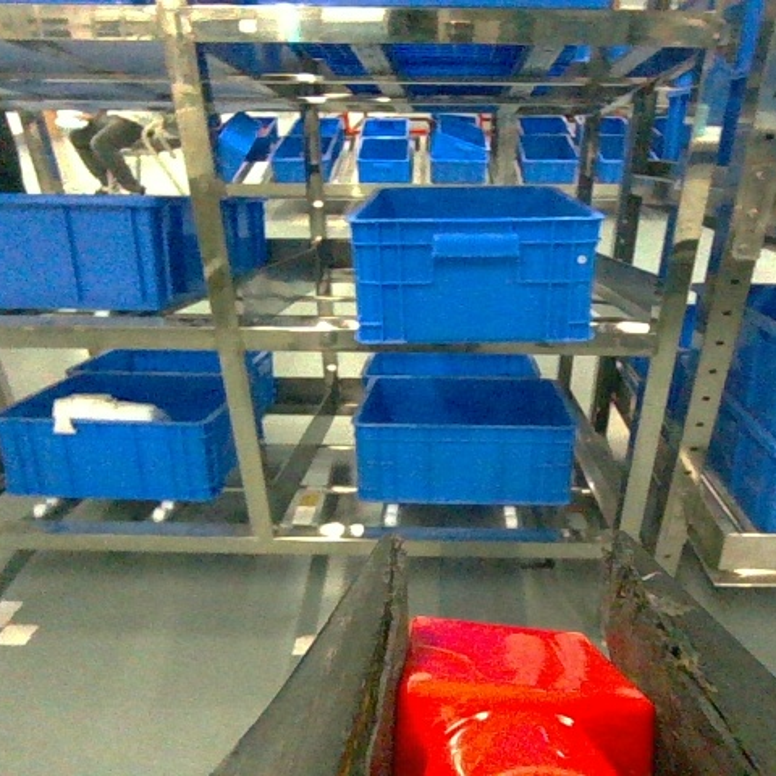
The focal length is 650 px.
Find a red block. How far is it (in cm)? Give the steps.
Location: (519, 704)
Opposite edges: (398, 696), (645, 696)
Size in pixels = 645 − 398 = 247 px
Physical size ≈ 2.7 cm
Distance from the camera = focal length × physical size / size in pixels = 650 × 2.7 / 247 = 7.1 cm
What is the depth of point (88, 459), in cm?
122.3
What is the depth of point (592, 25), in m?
0.772
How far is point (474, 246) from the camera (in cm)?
79.6
